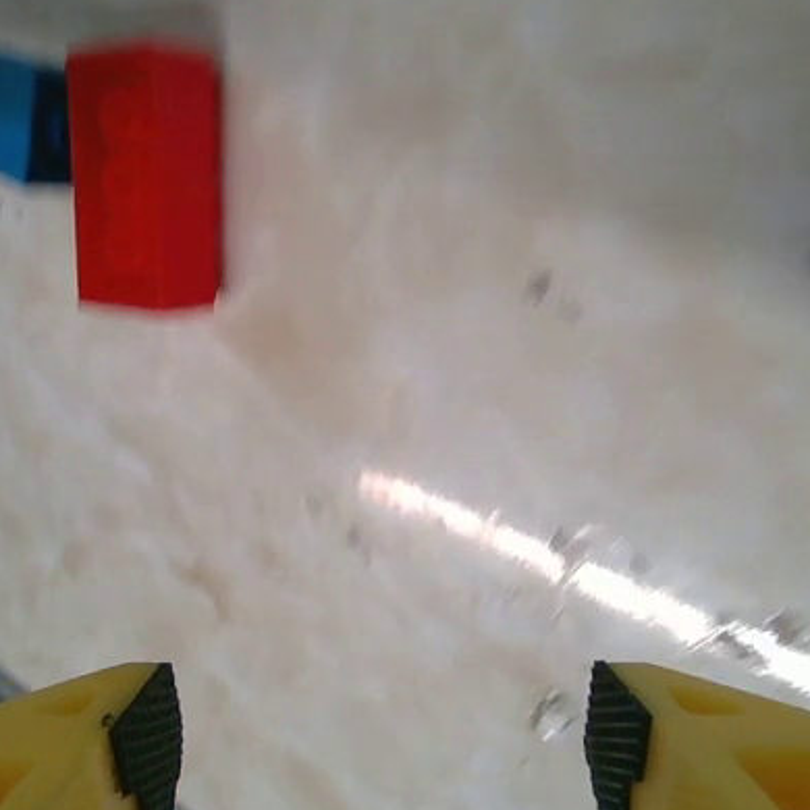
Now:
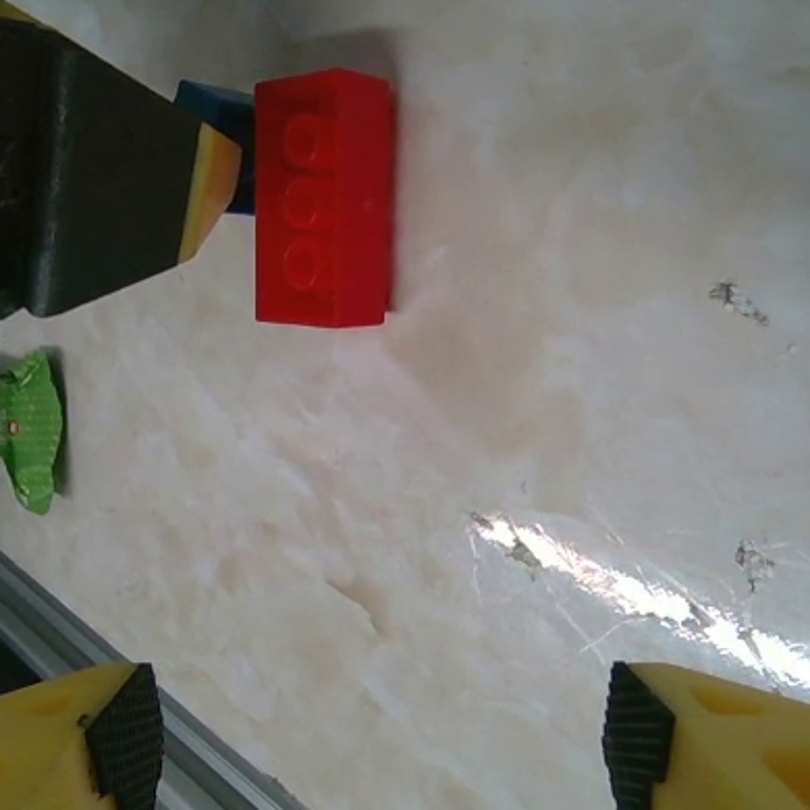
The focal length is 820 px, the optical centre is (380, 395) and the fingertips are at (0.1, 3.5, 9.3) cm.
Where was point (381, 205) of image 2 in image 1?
[206, 184]
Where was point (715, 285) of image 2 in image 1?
[532, 278]
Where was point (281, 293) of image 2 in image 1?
[104, 273]
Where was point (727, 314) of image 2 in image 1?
[543, 307]
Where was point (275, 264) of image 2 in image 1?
[96, 242]
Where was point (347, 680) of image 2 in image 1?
[194, 663]
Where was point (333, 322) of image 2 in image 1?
[158, 305]
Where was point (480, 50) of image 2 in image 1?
[303, 27]
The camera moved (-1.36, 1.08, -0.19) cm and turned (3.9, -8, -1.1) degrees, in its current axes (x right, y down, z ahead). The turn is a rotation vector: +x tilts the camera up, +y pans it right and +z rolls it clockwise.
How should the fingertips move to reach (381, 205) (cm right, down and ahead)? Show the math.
Match in image 1: (206, 184)
Lens distortion: small
Corrected for the turn = (206, 184) rotated by (-3.9, 8, 1.1) degrees = (328, 244)
Shift in x = 328 - 381 = -53 px
Pixels from centre = 328 - 380 = -52 px
Depth = (focal length * move right - pixels from centre * move ahead) / shift = (820 * (-1.36) - (-52) * (-0.19)) / (-53) = (-1115.2 - 9.88) / (-53) = -1125.08 / (-53) = 21.2 cm
Right of the camera = (x - centre x) * depth / focal length = (381 - 380) * 21.2 / 820 = 0.0 cm
Down from the camera = (y - centre y) * depth / focal length = (205 - 395) * 21.2 / 820 = -4.9 cm
From the fingertips = (right, down, depth) - fingertips = (0.0, -4.9, 21.2) - (0.1, 3.5, 9.3) = (-0.1, -8.4, 11.9) cm
Between the fingers? no
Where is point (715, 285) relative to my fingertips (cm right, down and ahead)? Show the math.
Match in image 1: (532, 278)
Lens distortion: small
Corrected for the turn = (532, 278) rotated by (-3.9, 8, 1.1) degrees = (655, 335)
Shift in x = 655 - 715 = -60 px
Pixels from centre = 655 - 380 = 275 px
Depth = (focal length * move right - pixels from centre * move ahead) / shift = (820 * (-1.36) - 275 * (-0.19)) / (-60) = (-1115.2 - (-52.25)) / (-60) = -1062.95 / (-60) = 17.7 cm
Right of the camera = (x - centre x) * depth / focal length = (715 - 380) * 17.7 / 820 = 7.2 cm
Down from the camera = (y - centre y) * depth / focal length = (285 - 395) * 17.7 / 820 = -2.4 cm
From the fingertips = (right, down, depth) - fingertips = (7.2, -2.4, 17.7) - (0.1, 3.5, 9.3) = (7.1, -5.9, 8.4) cm
Between the fingers? no
